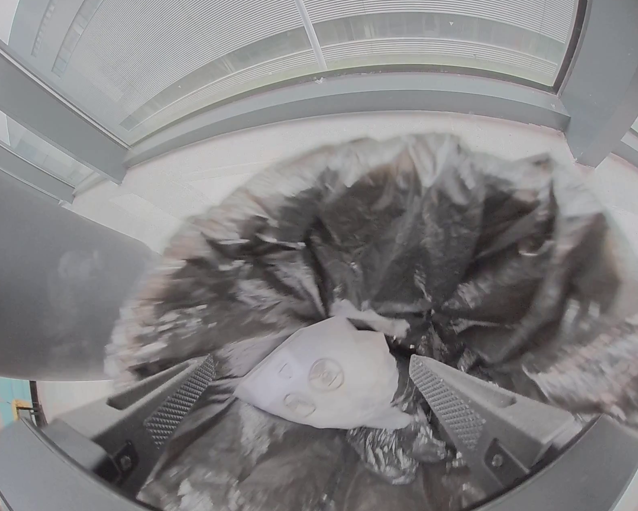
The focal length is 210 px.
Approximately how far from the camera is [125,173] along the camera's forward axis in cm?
65.3

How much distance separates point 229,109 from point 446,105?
0.475 m

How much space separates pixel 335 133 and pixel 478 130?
26.3cm

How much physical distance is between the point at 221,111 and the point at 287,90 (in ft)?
0.619

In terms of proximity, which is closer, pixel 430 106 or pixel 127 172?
pixel 430 106

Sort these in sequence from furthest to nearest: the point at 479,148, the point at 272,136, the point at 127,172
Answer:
the point at 127,172
the point at 272,136
the point at 479,148

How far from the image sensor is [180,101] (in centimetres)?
45.1

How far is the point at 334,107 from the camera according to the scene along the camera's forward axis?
35.7 centimetres

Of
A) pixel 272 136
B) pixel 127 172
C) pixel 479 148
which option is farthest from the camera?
pixel 127 172

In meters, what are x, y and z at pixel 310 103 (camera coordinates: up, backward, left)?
(0.301, -0.361, 0.014)

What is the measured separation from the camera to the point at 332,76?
34.3 cm

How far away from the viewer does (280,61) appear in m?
0.346

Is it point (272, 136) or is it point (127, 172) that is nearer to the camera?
point (272, 136)

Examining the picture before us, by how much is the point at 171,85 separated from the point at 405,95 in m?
0.601

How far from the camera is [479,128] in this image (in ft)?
0.924

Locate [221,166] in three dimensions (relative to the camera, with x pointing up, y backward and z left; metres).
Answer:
(0.204, -0.430, 0.223)

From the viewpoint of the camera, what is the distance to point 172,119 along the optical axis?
51.2 centimetres

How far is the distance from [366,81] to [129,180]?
911 millimetres

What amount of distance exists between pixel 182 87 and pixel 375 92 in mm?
515

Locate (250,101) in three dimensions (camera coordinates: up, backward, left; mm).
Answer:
(357, -402, 154)

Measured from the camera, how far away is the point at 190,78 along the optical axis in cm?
38.3

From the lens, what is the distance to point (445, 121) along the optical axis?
0.302 metres

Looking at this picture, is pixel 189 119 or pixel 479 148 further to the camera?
pixel 189 119
